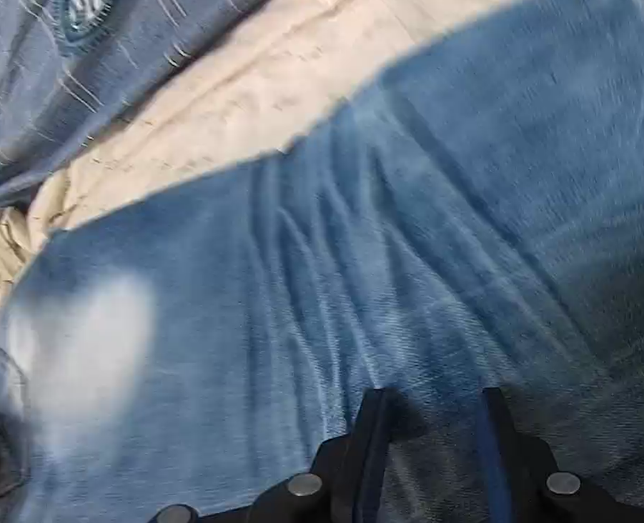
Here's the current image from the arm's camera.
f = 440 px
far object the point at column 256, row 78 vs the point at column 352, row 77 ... the point at column 256, row 78
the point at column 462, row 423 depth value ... 9.9 cm
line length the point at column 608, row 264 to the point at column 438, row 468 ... 6.7 cm
